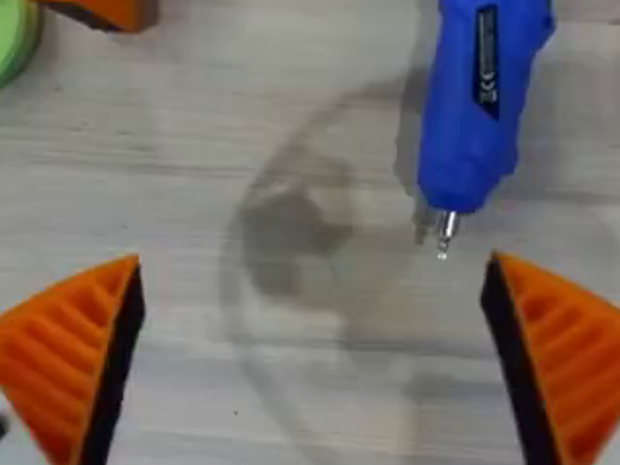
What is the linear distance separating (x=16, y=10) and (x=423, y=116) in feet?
0.689

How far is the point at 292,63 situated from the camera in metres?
0.376

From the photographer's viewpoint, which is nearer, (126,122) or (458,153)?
(458,153)

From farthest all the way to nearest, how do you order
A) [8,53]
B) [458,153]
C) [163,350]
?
[163,350] → [8,53] → [458,153]

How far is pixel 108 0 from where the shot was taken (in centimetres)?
32.8

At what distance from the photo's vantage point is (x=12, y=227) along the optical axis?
395mm

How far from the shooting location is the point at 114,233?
0.392m

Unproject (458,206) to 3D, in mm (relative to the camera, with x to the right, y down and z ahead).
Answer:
(71, -13, 344)

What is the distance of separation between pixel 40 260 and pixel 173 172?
0.298ft

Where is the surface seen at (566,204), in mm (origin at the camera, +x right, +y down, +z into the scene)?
(134, -15, 376)

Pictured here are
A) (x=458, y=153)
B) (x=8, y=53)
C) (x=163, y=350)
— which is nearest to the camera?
(x=458, y=153)

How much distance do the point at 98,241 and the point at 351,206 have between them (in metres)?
0.140

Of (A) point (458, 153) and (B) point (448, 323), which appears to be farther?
(B) point (448, 323)

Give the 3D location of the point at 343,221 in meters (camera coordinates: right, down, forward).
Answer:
(0.018, -0.006, 0.384)

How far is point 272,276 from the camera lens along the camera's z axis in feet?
1.280

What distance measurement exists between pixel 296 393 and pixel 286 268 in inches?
2.80

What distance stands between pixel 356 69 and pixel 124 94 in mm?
125

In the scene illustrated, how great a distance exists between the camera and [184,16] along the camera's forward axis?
1.232ft

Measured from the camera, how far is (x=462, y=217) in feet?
1.249

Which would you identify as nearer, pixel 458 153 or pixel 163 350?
pixel 458 153

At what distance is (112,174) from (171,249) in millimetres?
51

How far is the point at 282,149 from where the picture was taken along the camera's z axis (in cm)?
38.1

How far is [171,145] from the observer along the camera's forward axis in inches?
15.14
